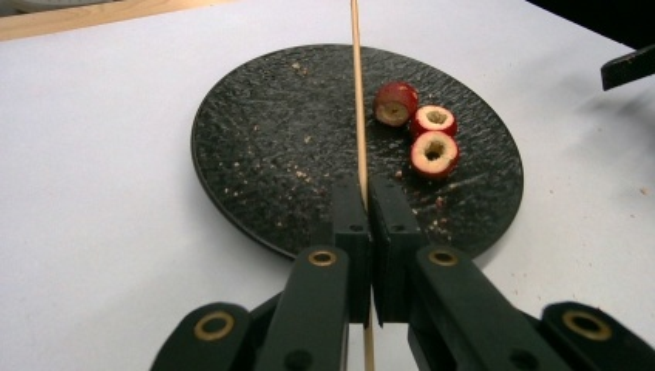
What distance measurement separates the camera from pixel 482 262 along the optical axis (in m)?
0.190

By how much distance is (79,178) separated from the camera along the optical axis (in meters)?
0.197

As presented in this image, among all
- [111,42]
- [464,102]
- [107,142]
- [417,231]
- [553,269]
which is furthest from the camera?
[111,42]

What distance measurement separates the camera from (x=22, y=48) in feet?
0.887

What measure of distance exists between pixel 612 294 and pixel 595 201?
0.072 metres

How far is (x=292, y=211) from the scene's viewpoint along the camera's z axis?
181 mm

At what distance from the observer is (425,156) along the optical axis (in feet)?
0.686

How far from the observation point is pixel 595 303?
0.180 meters

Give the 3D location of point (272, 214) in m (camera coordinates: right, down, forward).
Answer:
(-0.029, 0.015, 0.174)

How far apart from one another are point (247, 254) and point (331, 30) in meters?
0.262

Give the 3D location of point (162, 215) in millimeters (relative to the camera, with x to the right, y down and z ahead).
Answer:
(-92, 17, 187)

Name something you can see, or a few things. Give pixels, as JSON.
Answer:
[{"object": "skewer", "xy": [359, 93]}]

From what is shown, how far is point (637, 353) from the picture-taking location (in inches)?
1.98

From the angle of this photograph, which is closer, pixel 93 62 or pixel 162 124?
pixel 162 124

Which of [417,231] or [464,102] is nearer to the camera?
[417,231]

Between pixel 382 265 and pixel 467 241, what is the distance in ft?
0.367

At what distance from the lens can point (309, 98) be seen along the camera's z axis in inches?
9.87

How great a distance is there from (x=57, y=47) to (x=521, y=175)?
1.205ft
